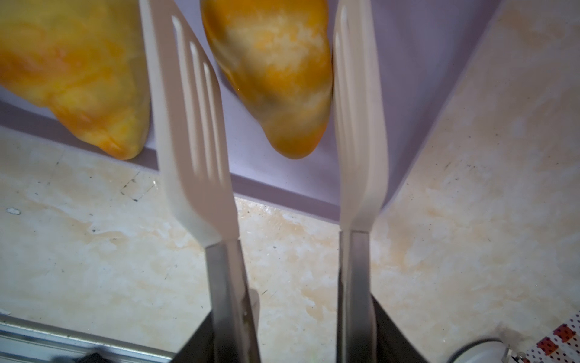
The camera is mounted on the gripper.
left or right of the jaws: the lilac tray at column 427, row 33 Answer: right
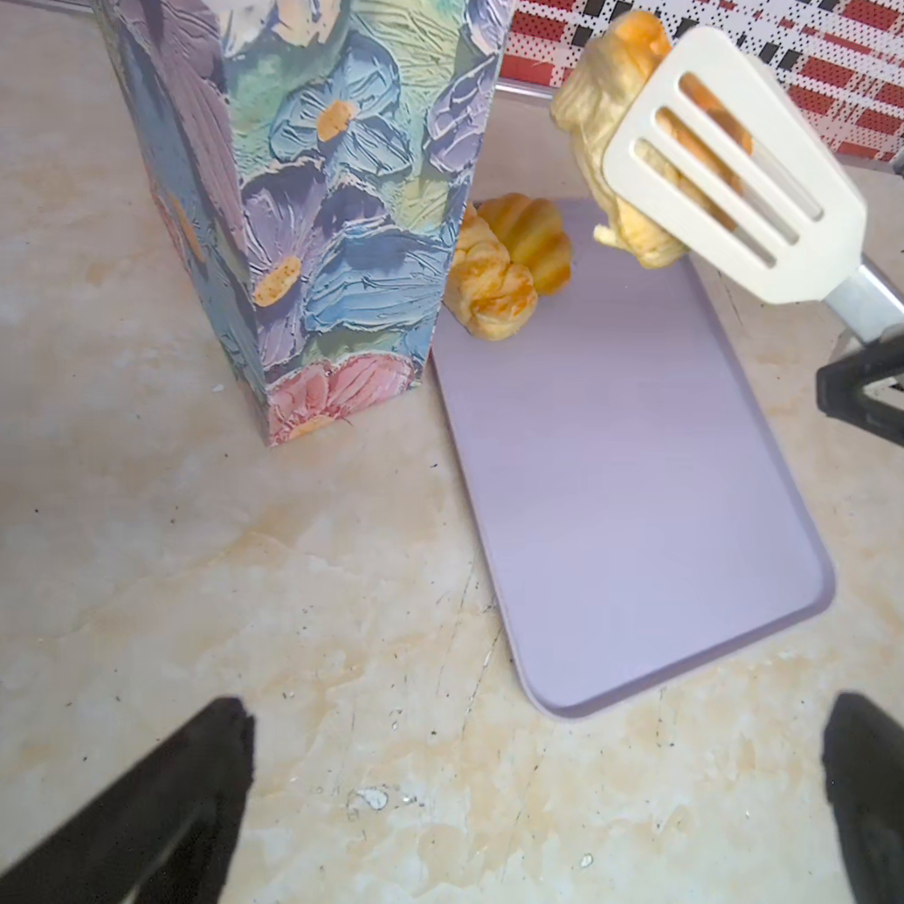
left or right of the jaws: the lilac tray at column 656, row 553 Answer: right
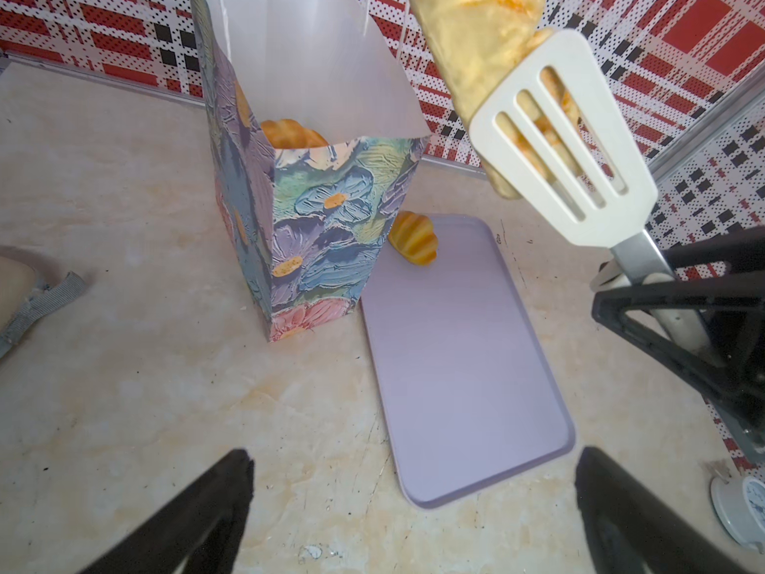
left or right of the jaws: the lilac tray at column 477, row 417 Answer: right
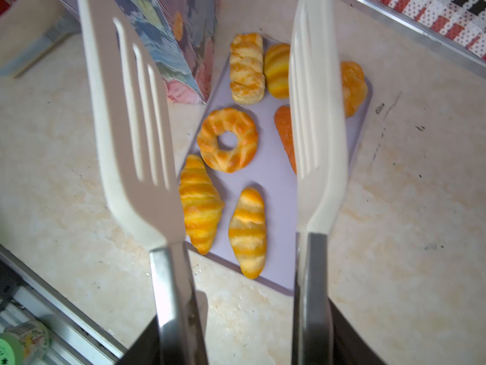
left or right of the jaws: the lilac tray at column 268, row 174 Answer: right
